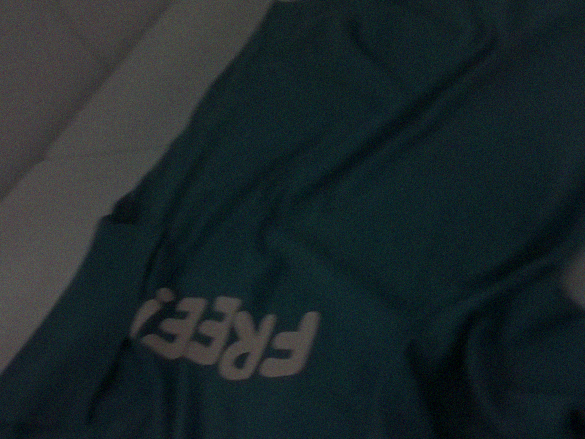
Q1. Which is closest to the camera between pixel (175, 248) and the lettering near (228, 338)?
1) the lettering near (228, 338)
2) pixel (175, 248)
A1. 1

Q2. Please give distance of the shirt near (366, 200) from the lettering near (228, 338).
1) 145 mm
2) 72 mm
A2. 1

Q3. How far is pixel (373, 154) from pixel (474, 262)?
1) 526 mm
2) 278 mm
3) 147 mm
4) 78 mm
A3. 3

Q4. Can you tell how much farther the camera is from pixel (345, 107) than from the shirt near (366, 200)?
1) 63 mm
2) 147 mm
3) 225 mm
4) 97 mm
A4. 4

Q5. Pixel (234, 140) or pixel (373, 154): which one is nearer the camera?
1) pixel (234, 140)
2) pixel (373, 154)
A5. 2

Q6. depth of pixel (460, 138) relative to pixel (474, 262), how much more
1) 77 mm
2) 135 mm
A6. 1

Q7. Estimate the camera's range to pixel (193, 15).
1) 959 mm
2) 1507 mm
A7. 1

